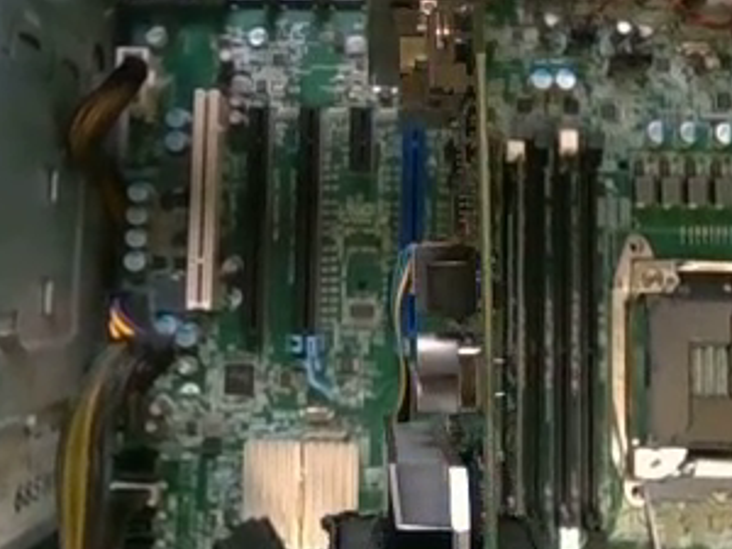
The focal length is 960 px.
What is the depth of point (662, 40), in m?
0.386
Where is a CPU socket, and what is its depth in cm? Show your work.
Location: (708, 425)
Opposite edges: (710, 492), (714, 258)
Apparent span = sqrt((714 - 710)**2 + (492 - 258)**2) = 234 px
Real span ~ 8.8 cm
Distance = focal length * real span / apparent span = 960 * 8.8 / 234 = 36.1 cm
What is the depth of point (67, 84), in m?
0.344
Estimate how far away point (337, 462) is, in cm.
36.9
